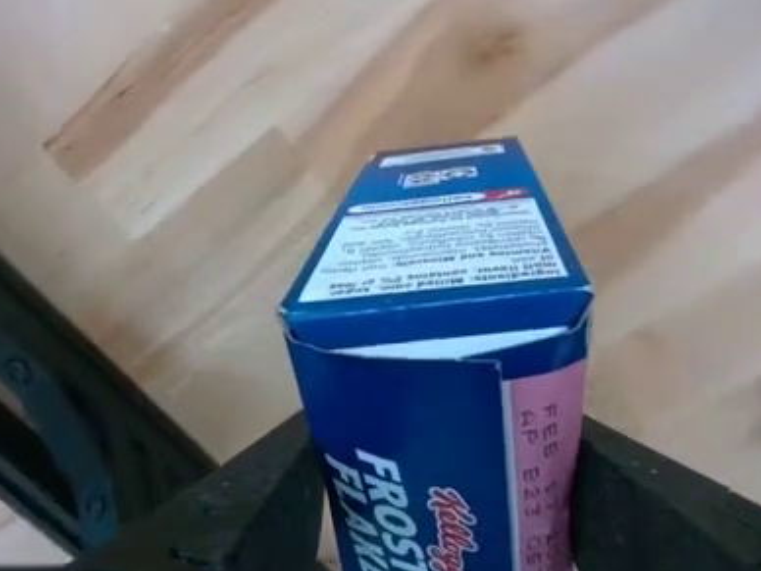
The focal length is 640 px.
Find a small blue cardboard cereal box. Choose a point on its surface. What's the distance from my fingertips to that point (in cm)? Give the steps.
Where the fingertips would meet: at (441, 437), depth: about 11.0 cm
Small blue cardboard cereal box: at (436, 311), depth: about 7.7 cm
Ahead = object depth - fingertip depth = 7.7 - 11.0 = -3.3 cm
Right of the fingertips: about -0.4 cm
Down from the fingertips: about -2.1 cm
Distance = sqrt(ahead^2 + right^2 + down^2) = sqrt((-3.3)^2 + (-0.4)^2 + (-2.1)^2) = 3.9 cm
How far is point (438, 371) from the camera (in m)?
0.08
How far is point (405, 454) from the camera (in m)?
0.08
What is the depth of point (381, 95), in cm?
20.5
